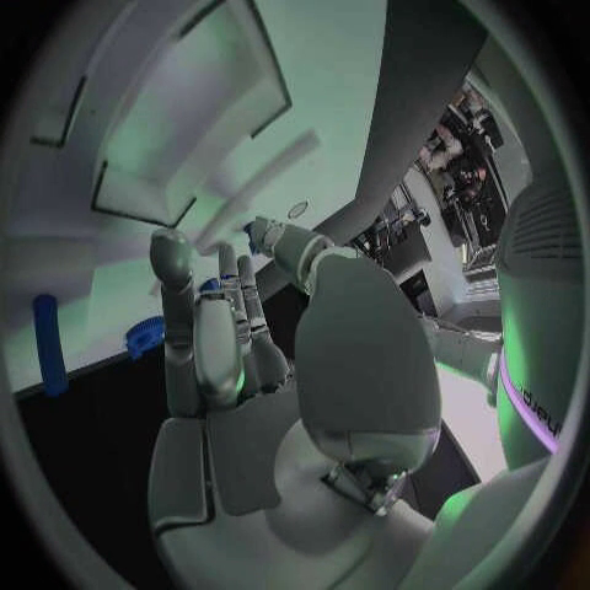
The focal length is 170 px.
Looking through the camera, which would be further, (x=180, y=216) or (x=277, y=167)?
(x=277, y=167)

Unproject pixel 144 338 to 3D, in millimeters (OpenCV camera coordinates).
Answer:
(-191, 46, 163)

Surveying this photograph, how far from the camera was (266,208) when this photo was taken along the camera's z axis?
0.12m

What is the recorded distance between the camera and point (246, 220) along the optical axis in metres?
0.12

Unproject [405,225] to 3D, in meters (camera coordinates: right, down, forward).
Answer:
(1.044, -0.504, 1.244)

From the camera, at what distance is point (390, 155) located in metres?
0.16

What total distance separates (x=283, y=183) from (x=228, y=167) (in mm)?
47

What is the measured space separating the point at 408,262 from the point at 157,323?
1681 mm

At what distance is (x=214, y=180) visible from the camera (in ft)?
0.25

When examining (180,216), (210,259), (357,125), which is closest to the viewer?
(180,216)

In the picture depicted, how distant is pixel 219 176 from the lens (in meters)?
0.07

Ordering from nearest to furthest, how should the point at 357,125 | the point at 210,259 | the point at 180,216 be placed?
the point at 180,216 → the point at 357,125 → the point at 210,259

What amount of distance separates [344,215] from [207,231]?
25.8 cm

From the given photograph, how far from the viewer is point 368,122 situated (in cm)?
9.3

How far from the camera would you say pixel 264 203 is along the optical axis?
11.8 centimetres

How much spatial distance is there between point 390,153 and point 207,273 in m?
0.24

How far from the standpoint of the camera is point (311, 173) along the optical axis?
12.1cm

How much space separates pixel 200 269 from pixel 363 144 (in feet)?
0.59

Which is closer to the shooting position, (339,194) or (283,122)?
(283,122)

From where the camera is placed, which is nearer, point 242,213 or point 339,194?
point 242,213

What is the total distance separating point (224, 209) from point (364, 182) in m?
0.20

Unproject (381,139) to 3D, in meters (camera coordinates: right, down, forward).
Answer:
(0.092, -0.125, 0.123)

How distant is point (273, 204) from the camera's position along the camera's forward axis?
12.5 centimetres
